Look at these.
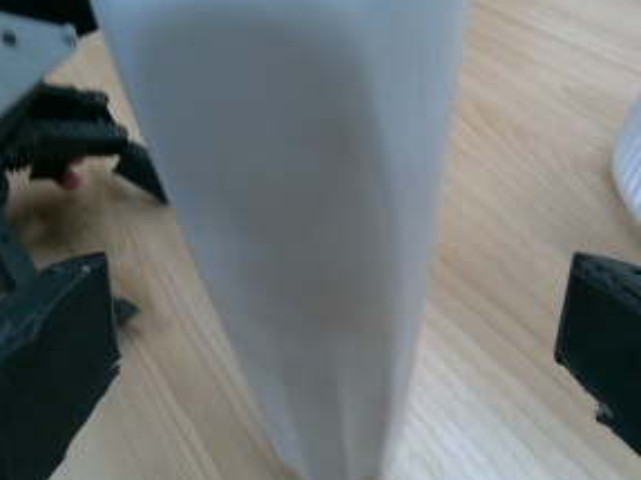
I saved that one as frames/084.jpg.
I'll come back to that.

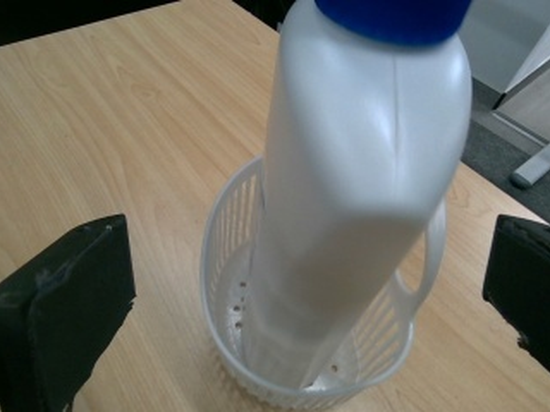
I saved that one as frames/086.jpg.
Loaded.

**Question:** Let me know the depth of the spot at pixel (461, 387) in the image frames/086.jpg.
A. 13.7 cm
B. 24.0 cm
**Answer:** B.

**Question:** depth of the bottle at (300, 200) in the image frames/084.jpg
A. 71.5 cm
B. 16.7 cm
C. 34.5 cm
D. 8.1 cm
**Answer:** D.

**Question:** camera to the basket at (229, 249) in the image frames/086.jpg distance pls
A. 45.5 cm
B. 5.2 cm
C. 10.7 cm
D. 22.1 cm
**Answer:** D.

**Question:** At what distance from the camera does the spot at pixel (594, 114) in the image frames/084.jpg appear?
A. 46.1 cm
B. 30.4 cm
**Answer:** B.

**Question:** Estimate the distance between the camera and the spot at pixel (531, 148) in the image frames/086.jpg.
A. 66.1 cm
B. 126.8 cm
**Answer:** B.

